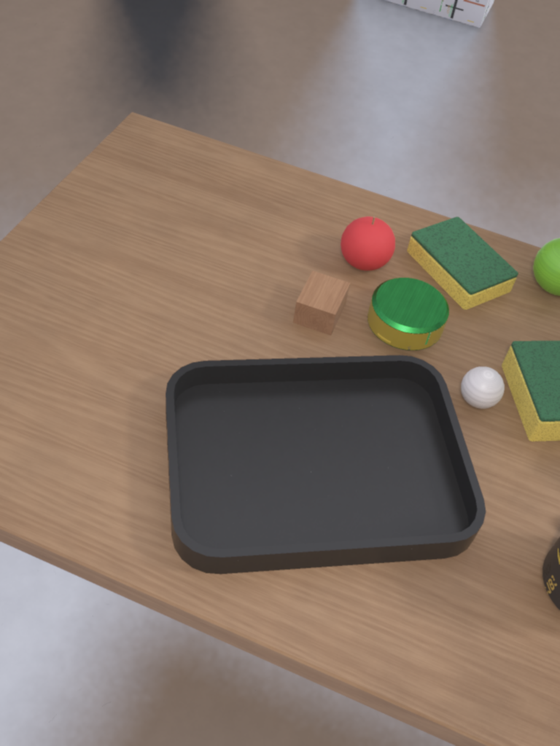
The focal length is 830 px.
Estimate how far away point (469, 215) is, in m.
2.229
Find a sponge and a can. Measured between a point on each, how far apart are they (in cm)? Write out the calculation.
Sponge: pixel (461, 262), depth ≈ 94.9 cm
Can: pixel (407, 313), depth ≈ 88.0 cm
Difference across the image ≈ 9.7 cm
Depth difference = 94.9 - 88.0 = 6.9 cm
Distance = √(difference across the image² + depth difference²) = √(9.7² + 6.9²) = 11.9 cm
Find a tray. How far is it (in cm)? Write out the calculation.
Pixel: (316, 464)
Edge pixels: (169, 469), (469, 455)
Size in pixels = √((469 - 169)² + (469 - 455)²) = 300 px
True size ≈ 27.8 cm
Depth = focal length × true size / size in pixels = 830 × 27.8 / 300 = 76.9 cm
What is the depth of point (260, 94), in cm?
250.9
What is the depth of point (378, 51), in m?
2.751
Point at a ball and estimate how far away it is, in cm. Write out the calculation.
Pixel: (482, 387)
Edge pixels: (467, 372), (497, 402)
Size in pixels = √((497 - 467)² + (402 - 372)²) = 42 px
True size ≈ 4.2 cm
Depth = focal length × true size / size in pixels = 830 × 4.2 / 42 = 83.0 cm
